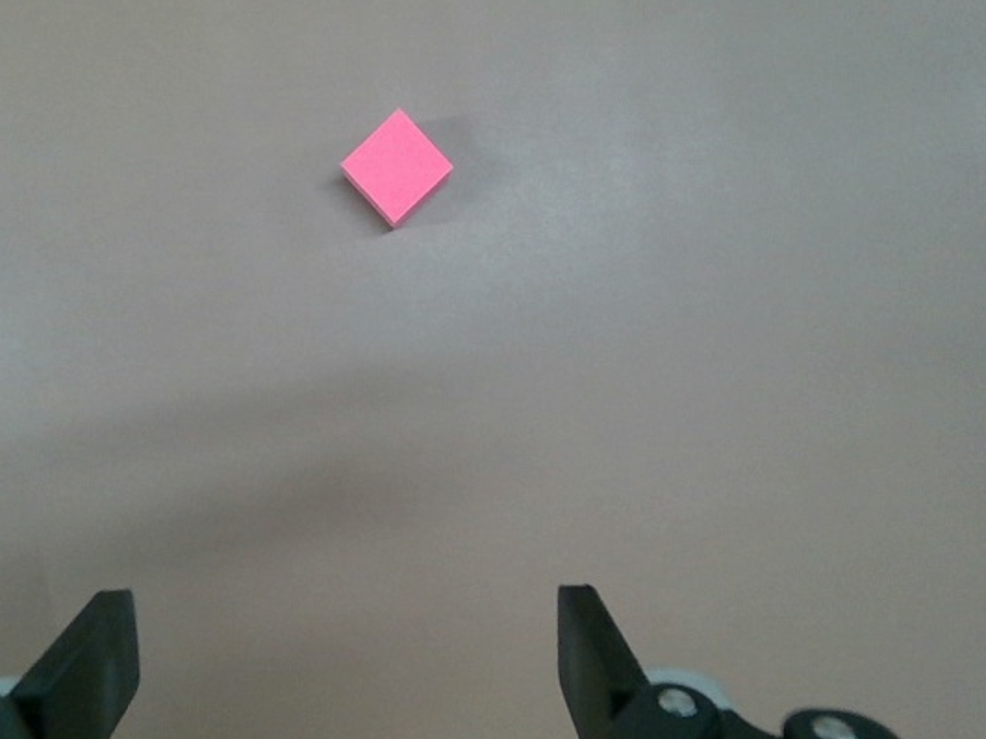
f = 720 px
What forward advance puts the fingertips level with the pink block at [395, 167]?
38.0 cm

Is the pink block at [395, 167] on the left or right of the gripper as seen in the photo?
right

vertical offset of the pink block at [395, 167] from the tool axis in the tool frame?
up by 14.0 cm

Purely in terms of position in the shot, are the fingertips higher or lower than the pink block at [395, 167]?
lower

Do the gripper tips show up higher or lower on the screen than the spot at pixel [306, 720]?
higher

